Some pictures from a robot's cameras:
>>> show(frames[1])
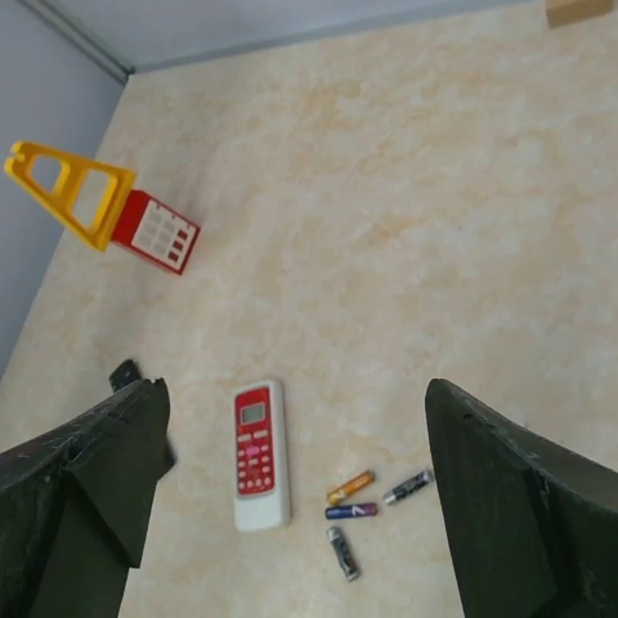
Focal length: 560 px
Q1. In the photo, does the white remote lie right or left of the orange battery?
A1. left

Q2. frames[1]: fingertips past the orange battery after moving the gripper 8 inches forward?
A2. Yep.

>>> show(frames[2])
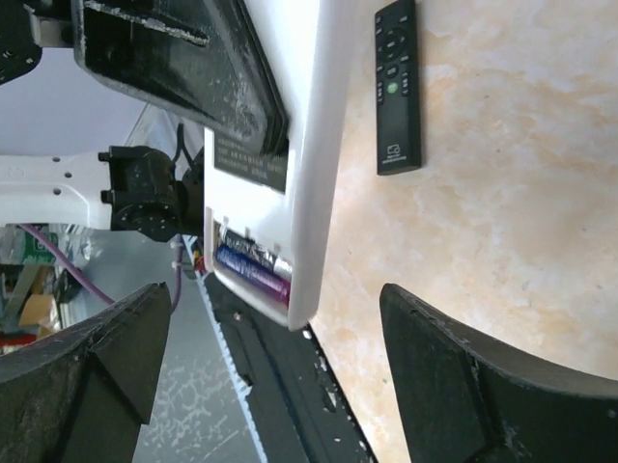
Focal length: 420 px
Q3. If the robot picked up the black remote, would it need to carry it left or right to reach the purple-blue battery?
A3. left

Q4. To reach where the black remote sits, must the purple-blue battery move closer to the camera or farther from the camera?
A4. farther

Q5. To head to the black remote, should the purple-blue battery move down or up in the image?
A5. up

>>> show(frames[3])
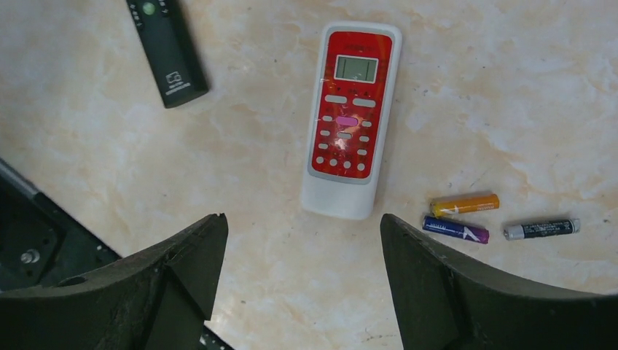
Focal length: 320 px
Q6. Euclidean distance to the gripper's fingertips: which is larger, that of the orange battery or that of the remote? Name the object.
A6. remote

